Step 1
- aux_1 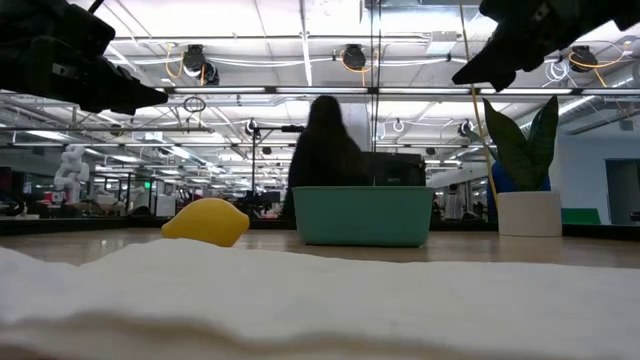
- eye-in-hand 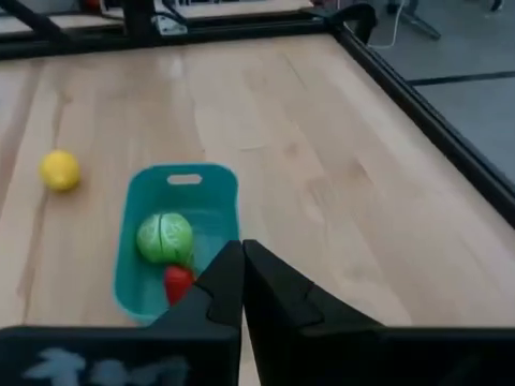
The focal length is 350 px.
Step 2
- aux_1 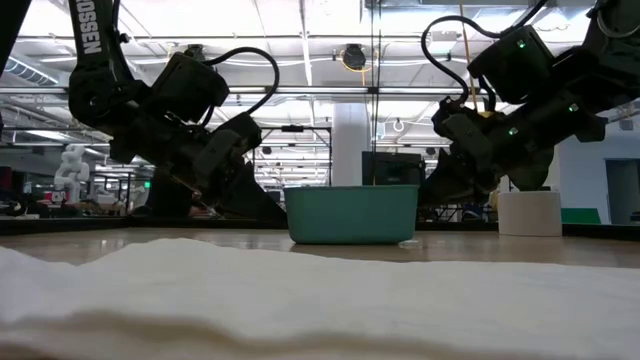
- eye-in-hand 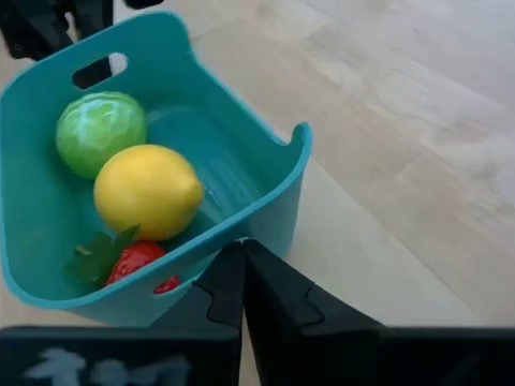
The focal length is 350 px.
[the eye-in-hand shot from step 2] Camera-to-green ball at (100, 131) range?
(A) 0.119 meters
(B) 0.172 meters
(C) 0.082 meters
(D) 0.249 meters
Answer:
(B) 0.172 meters
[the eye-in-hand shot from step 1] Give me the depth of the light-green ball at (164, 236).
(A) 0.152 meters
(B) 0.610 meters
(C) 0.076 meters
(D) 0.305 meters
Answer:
(D) 0.305 meters
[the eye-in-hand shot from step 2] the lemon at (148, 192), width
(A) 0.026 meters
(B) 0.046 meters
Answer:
(B) 0.046 meters
